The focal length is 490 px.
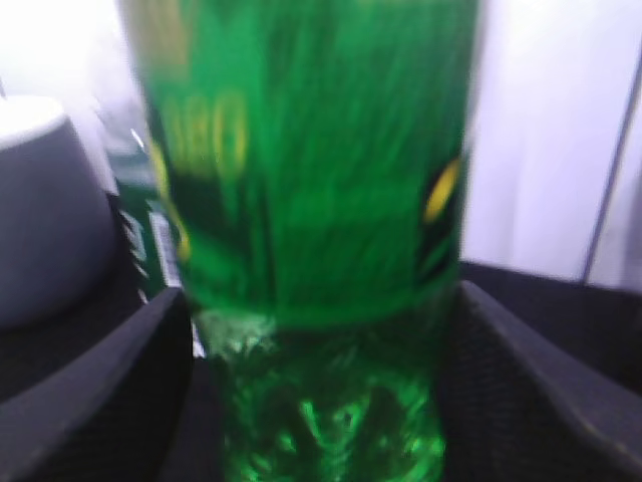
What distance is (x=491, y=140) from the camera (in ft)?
0.76

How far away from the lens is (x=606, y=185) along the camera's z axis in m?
0.22

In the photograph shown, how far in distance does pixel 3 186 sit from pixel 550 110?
230 millimetres

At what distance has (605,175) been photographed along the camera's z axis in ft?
0.72

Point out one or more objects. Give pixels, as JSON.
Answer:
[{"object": "sprite", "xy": [311, 201]}]

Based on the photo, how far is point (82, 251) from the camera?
0.22 metres

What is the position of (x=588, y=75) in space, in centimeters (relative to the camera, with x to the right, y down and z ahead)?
(11.1, -6.1, 20.7)

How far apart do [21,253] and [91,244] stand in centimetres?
3.1

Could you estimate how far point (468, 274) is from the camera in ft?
0.71

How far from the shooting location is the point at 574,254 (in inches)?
9.36

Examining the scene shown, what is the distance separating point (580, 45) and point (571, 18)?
1.2cm

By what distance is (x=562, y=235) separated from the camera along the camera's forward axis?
0.23 metres

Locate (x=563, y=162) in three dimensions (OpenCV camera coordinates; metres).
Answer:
(0.109, -0.027, 0.225)

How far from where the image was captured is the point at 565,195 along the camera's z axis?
0.751 feet

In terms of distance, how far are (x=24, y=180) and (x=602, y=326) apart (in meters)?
0.23

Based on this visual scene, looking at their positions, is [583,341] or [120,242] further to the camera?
[120,242]
